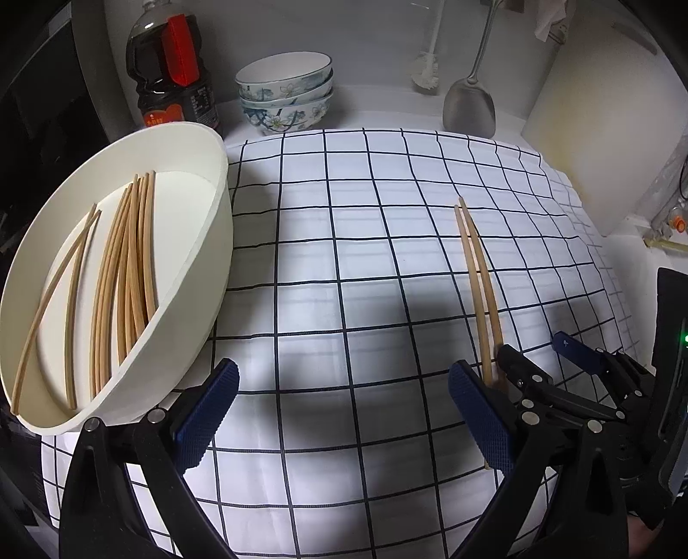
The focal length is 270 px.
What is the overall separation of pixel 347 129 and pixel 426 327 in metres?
0.241

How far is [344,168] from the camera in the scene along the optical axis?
0.259 meters

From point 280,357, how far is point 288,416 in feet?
0.129

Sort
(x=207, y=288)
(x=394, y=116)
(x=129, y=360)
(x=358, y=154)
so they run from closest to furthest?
(x=129, y=360) < (x=207, y=288) < (x=358, y=154) < (x=394, y=116)

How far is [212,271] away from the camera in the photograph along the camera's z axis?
13.5cm

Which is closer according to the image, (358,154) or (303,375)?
(303,375)

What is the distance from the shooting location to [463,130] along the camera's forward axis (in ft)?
0.964

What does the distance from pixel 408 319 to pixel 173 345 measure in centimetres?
15.4

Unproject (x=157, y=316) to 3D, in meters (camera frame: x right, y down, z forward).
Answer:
(-0.079, 0.012, 0.091)

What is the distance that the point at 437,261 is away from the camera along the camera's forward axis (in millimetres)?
214

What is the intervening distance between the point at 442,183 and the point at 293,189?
163mm

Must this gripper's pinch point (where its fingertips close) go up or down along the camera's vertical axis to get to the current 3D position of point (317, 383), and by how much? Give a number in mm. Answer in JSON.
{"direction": "down", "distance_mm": 27}

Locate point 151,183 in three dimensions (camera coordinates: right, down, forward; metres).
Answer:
(-0.206, -0.112, 0.212)

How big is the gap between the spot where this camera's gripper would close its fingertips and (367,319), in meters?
0.060

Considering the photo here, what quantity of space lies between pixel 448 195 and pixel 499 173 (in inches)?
4.36

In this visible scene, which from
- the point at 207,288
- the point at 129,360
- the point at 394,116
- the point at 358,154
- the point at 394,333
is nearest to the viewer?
the point at 129,360

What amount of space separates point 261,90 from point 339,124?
13.8cm

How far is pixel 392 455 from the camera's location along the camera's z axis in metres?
0.141

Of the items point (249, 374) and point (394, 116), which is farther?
point (394, 116)

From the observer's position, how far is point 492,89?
316mm

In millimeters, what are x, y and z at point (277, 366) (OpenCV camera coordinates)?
(-44, 51, 165)

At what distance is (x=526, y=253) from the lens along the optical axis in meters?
0.229

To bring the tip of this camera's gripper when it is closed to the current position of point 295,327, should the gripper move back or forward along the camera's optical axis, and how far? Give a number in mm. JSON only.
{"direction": "forward", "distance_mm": 48}

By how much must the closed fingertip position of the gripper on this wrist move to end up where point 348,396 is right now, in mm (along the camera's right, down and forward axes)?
(3, 35, 29)

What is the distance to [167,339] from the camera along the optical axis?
103 millimetres

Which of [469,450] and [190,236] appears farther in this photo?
[190,236]

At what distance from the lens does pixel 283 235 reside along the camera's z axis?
216 millimetres
